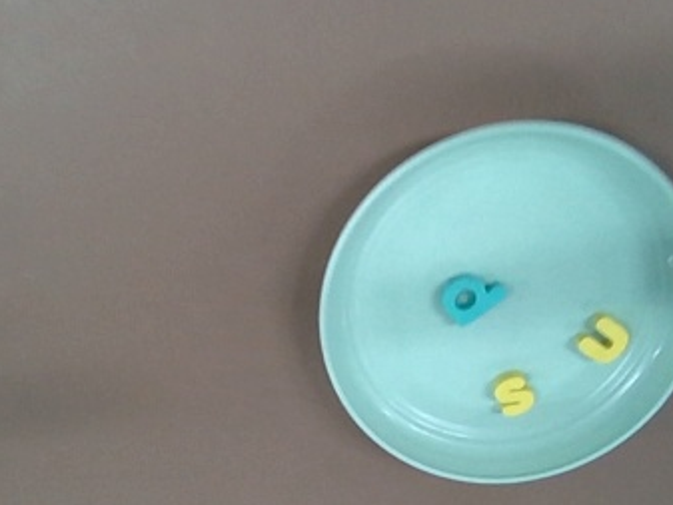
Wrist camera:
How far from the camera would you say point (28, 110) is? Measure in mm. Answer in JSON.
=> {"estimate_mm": 389}
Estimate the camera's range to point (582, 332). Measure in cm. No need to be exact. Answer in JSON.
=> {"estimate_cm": 42}
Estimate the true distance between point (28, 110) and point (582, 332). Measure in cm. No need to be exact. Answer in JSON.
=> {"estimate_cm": 31}
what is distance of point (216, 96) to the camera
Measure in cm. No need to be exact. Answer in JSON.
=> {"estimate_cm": 39}
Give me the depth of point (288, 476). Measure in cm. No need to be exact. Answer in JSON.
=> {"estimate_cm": 45}
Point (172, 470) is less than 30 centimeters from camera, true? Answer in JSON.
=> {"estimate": false}
